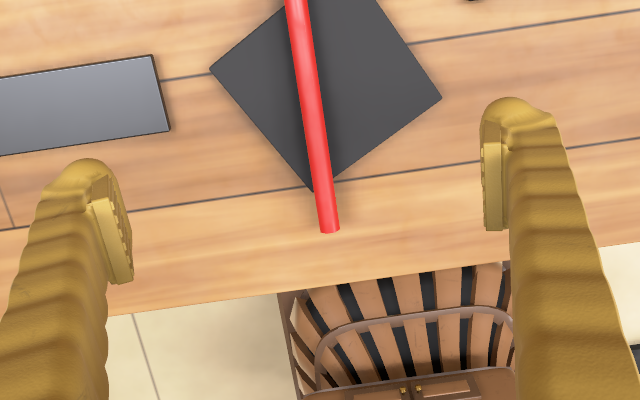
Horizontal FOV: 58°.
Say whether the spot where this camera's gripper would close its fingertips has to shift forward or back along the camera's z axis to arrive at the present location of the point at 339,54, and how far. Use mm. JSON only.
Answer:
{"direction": "forward", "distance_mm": 273}

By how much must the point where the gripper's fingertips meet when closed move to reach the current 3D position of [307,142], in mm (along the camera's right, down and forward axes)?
(-4, -41, 281)

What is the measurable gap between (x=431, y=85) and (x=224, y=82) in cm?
18.4

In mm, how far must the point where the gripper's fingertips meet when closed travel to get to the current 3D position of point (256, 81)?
299

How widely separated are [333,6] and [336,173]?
150mm

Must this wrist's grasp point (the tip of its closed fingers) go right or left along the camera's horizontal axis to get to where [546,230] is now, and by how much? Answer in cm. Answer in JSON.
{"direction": "right", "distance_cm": 6.0}

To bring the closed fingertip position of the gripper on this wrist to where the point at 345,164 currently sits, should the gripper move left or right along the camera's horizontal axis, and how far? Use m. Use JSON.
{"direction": "right", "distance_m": 0.031}

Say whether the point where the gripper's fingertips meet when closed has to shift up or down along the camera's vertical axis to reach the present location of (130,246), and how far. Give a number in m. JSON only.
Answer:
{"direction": "down", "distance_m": 0.028}

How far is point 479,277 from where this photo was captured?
3.585 feet

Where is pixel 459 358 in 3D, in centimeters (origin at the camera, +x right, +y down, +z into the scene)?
(24.6, 28.0, 102.3)

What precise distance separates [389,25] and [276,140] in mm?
142

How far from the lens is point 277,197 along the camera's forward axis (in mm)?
568

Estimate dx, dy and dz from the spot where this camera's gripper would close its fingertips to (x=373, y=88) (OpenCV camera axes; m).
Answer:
(0.055, -0.090, 0.285)

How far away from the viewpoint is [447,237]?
23.29 inches

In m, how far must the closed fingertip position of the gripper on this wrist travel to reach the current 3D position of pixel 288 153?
0.31

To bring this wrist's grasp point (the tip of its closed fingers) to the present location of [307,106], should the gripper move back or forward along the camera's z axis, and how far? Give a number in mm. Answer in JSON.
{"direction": "forward", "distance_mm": 266}

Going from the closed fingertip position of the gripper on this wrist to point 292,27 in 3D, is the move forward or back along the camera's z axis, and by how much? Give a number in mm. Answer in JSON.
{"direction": "forward", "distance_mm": 245}

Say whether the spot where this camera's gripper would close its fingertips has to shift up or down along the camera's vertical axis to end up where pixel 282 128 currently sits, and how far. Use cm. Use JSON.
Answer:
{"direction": "up", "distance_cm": 5.5}

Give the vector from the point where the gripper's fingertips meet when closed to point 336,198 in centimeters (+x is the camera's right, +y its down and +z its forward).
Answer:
(2.4, 0.8, 33.8)

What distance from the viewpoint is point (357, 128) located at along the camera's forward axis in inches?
20.96
